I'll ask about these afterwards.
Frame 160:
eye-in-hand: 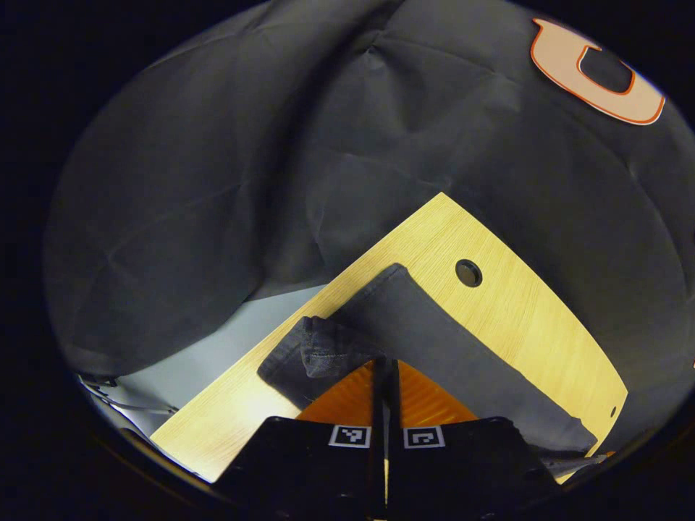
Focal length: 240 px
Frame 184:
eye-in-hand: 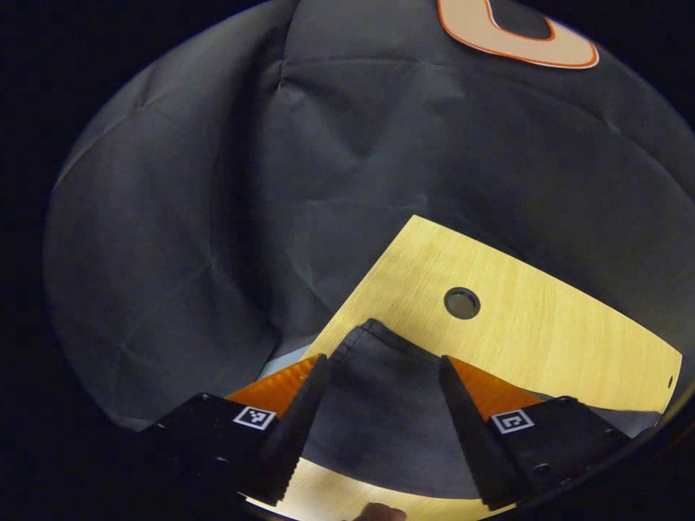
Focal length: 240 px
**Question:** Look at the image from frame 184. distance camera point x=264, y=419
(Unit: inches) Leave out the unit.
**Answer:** 2.7

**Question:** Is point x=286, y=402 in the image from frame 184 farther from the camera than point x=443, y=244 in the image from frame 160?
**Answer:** nope

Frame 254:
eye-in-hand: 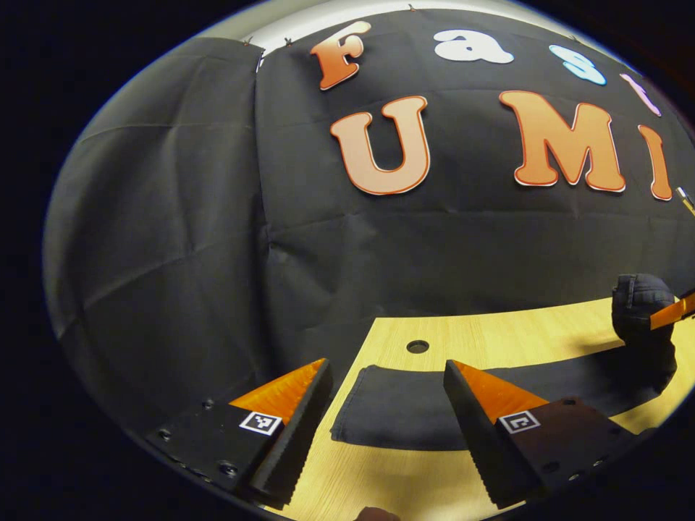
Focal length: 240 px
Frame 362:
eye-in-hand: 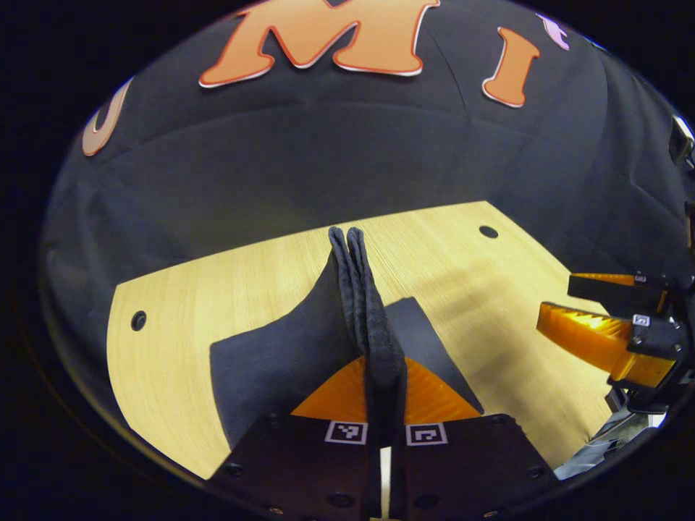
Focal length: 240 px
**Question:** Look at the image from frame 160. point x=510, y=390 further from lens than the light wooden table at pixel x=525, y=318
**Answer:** nope

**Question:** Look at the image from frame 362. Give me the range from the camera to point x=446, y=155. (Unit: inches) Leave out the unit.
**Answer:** 14.5

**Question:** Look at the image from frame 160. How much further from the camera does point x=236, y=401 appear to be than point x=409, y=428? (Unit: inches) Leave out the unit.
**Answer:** 6.0

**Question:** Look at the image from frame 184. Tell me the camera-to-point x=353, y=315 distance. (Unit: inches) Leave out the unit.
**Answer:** 12.0

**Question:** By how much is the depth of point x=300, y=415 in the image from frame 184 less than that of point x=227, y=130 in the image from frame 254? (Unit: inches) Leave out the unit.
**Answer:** 19.9

